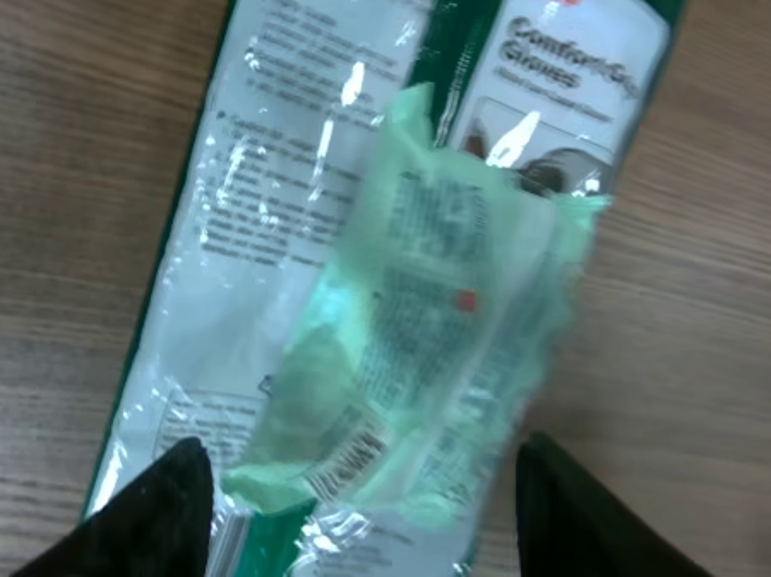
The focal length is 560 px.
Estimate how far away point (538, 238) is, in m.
0.14
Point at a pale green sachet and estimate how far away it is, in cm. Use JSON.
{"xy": [408, 379], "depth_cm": 14.7}
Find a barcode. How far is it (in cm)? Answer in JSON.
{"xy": [362, 449], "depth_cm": 14.5}
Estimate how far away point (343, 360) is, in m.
0.15
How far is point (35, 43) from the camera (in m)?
0.15
